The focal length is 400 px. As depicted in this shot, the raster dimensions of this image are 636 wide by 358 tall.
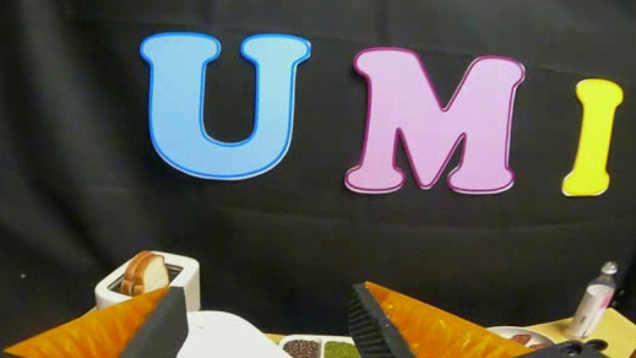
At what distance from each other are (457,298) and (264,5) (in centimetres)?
77.9

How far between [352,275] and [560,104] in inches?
23.03

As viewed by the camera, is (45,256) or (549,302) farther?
(549,302)

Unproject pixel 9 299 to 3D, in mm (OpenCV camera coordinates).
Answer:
(-705, 379, 686)

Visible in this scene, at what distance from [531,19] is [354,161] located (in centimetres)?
51.0

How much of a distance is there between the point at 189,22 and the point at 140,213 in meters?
0.431

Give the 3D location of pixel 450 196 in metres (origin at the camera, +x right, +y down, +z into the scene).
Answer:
(0.258, 0.047, 0.736)

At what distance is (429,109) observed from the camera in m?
0.706

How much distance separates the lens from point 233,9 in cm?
64.7

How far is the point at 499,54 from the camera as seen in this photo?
0.692 meters

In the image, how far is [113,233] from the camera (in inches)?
27.84

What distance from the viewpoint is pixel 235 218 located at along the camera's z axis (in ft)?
2.357

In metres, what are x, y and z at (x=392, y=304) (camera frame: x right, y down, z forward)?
(0.027, 0.051, 0.131)

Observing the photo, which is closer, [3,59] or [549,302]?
[3,59]

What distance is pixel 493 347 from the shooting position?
0.308 feet

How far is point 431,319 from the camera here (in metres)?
0.117

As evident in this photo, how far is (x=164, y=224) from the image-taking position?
71.2 centimetres

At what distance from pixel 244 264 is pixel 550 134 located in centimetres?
68.8

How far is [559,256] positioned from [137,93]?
99.5 centimetres

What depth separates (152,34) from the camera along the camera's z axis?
0.642 metres

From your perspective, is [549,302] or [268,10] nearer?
[268,10]
